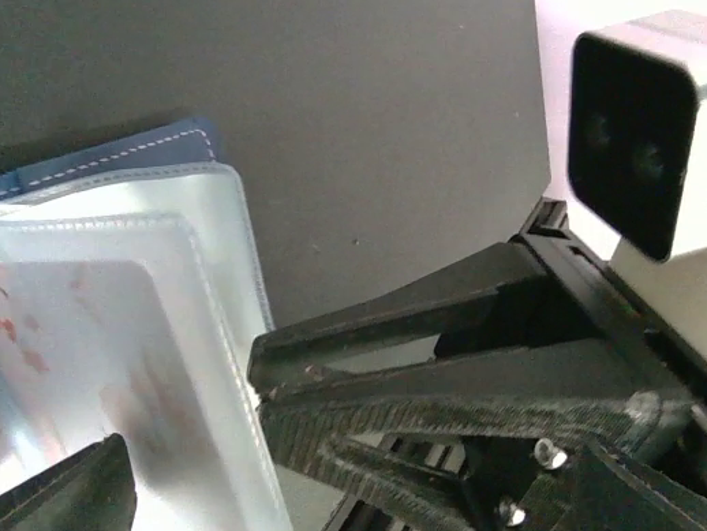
Roughly how far is the surface at (0, 265) from the surface at (631, 22) in the actual scene (mm)? Digits only. -> 128
Of the surface at (264, 41) and the surface at (0, 265), which lies nearer to the camera? -> surface at (0, 265)
What's the distance from my viewpoint to the surface at (489, 10) (mm)? Digits only. -> 393
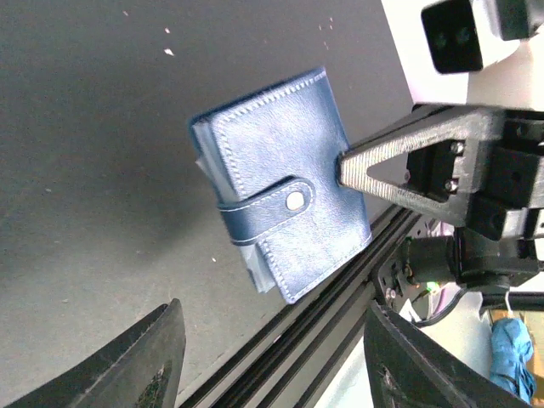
Roughly how far is the surface at (377, 368) from the surface at (130, 154) in the actual scene (mm)? Digits only. -> 194
Of the surface at (48, 263) and the surface at (311, 315), which lies nearer to the camera? -> surface at (48, 263)
What's the distance from my viewpoint to the surface at (442, 237) (mm)? Digits only. -> 430
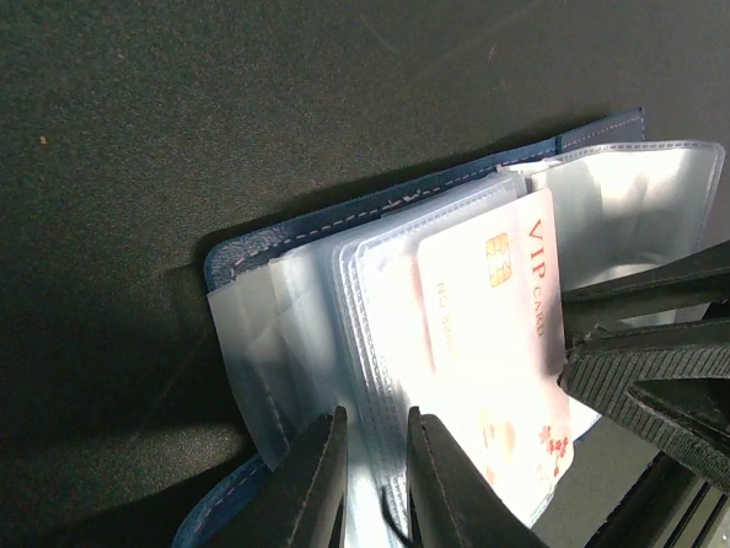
Roughly how far is the surface at (100, 165) from the surface at (470, 485) in the actual scene (mm)? Digits only. -> 70
Of the surface at (406, 407) and the surface at (470, 485), which lies nearer to the camera? -> surface at (470, 485)
What's the distance from my viewpoint to the surface at (46, 242) (mm)? Digits only. -> 70
